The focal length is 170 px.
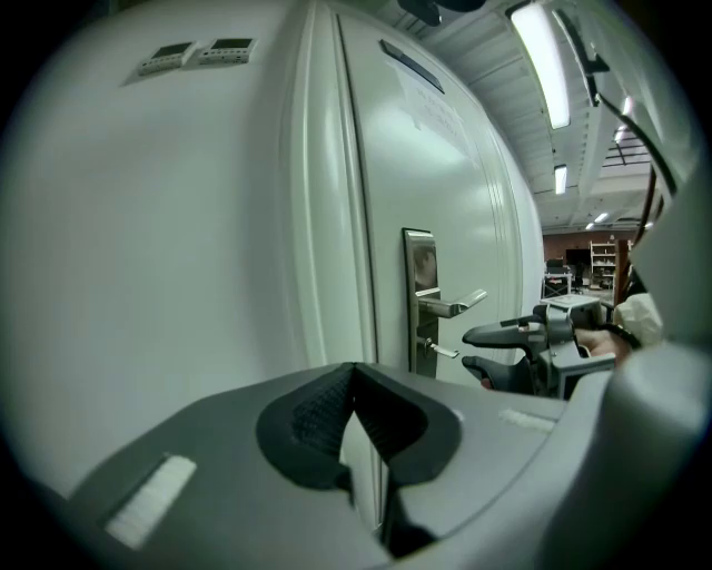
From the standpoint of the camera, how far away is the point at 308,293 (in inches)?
6.10

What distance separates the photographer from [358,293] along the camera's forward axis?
8.11 inches

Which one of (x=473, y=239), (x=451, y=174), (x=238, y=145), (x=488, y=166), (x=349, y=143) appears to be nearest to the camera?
(x=238, y=145)

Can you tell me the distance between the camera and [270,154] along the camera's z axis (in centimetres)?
14.9

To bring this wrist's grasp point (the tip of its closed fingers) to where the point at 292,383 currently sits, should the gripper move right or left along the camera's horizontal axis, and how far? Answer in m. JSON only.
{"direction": "left", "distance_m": 0.039}

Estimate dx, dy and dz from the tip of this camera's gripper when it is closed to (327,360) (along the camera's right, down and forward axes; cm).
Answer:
(-3.8, 2.9, 6.3)

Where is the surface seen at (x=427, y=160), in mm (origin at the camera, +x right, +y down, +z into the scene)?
(145, -249, 275)

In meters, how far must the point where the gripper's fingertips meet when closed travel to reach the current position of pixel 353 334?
0.090

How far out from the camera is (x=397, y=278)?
0.237 meters

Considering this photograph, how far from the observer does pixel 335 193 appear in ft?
0.588

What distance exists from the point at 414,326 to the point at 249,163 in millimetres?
304

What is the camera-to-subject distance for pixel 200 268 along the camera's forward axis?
0.127m

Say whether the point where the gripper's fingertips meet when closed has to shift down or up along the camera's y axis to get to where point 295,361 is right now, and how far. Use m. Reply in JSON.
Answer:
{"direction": "down", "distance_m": 0.031}

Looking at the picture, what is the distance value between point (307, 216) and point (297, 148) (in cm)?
7.7

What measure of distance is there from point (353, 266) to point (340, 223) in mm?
53

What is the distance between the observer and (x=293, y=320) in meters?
0.165

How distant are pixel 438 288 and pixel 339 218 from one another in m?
0.196

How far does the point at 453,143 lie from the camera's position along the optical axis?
0.339 meters

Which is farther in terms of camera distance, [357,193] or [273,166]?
[357,193]

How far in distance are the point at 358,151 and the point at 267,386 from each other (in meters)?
0.275

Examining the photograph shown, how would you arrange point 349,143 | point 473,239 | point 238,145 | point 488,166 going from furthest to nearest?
point 488,166 > point 473,239 > point 349,143 > point 238,145

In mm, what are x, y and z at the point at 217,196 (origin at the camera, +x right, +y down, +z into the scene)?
(-138, -89, 129)

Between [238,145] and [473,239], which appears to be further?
[473,239]

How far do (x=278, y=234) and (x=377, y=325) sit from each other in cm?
16.6

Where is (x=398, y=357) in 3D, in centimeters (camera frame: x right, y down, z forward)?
(6.8, 11.4, 24.6)

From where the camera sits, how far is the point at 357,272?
0.670 ft

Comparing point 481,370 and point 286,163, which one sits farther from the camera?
point 481,370
